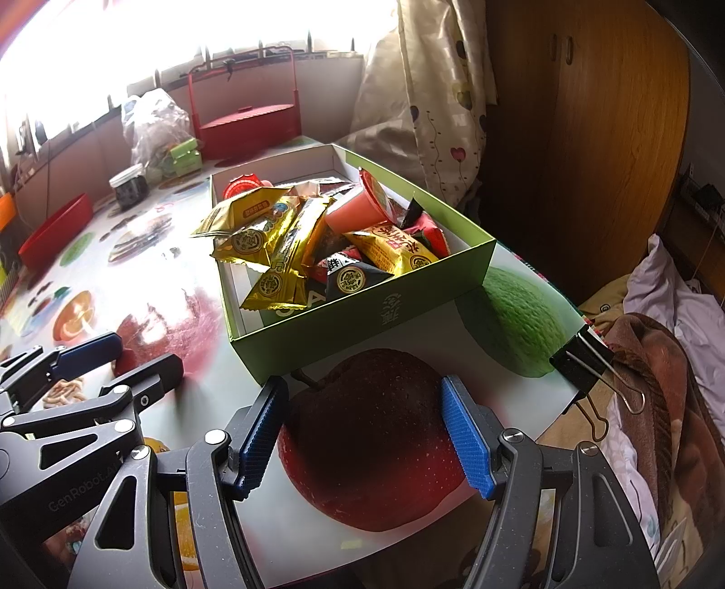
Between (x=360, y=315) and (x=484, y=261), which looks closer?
(x=360, y=315)

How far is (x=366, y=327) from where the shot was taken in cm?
13.7

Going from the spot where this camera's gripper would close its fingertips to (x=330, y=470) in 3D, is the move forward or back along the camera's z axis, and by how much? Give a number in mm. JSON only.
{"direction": "back", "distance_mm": 29}

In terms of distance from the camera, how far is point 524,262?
189 millimetres

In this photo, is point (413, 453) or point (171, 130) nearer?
point (413, 453)

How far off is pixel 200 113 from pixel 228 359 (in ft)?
2.268

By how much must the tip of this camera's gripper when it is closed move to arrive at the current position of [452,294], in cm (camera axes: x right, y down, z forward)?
(5.2, -4.5, 2.7)

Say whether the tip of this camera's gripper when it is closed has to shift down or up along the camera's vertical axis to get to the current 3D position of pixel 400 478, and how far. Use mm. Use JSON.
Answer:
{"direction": "down", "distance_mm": 32}

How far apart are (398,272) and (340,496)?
0.116 metres

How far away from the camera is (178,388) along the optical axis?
0.407 ft

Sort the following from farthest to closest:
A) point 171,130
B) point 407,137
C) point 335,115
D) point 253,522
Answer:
1. point 335,115
2. point 407,137
3. point 171,130
4. point 253,522

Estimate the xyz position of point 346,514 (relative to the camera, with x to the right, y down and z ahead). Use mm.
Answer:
(-6, 81, 87)

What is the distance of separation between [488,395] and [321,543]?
100 millimetres

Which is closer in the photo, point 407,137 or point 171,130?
point 171,130

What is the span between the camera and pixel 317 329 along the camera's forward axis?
0.119 m

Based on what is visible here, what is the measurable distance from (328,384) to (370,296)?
1.82 inches

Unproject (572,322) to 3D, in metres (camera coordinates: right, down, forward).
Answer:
(0.140, 0.009, 0.147)

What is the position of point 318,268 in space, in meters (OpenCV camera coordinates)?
(-0.024, -0.022, 0.155)

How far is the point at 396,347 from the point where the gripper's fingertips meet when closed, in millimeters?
26

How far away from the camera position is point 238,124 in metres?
0.395

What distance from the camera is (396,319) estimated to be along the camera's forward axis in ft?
0.474

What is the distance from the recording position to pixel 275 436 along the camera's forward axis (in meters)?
0.097

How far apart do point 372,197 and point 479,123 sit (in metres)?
0.602

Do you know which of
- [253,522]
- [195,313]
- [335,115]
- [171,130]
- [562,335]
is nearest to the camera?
[253,522]

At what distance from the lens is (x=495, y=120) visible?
64.8 centimetres

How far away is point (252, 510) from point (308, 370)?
7.3cm

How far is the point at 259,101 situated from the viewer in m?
0.541
